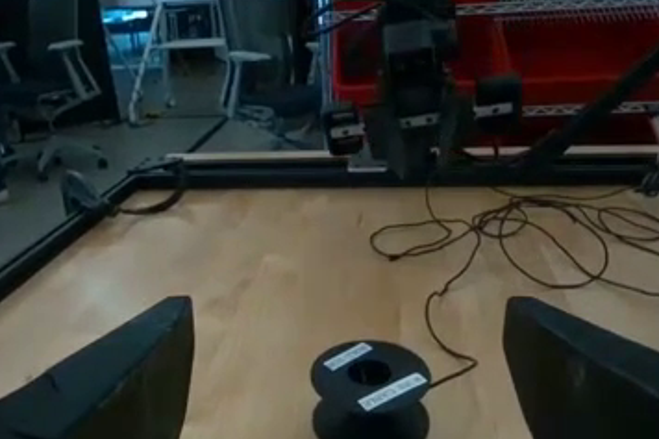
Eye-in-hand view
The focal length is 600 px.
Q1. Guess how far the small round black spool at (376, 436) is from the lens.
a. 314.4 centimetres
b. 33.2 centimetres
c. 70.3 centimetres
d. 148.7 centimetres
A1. b

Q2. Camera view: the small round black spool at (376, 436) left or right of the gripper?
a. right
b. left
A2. a

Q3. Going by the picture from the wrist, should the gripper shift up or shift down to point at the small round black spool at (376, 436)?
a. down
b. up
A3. a

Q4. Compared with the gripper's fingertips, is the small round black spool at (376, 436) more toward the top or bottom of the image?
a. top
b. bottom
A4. b

